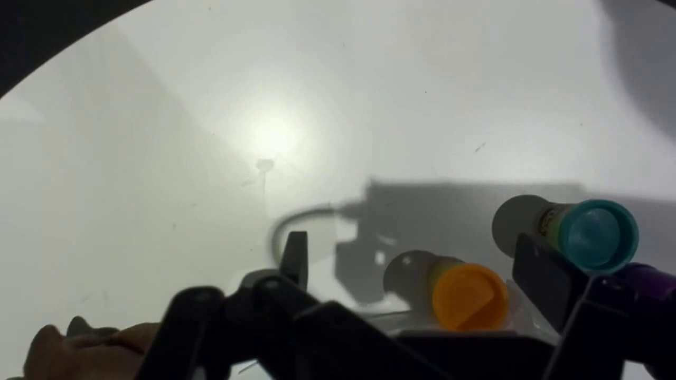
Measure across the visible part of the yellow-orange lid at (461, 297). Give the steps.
Actual size ≈ 4.9 cm
Edges: (432, 297), (507, 297)
Size in pixels = 507 - 432 = 75 px
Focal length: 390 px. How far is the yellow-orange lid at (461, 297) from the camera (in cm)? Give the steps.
Distance from the camera = focal length · actual size / size in pixels = 390 · 4.9 / 75 = 25.5 cm
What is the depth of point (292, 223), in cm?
31.8
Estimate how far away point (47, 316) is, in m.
0.325
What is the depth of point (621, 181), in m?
0.310
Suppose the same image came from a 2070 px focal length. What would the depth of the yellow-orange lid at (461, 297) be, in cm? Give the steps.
Distance from the camera = focal length · actual size / size in pixels = 2070 · 4.9 / 75 = 135.2 cm
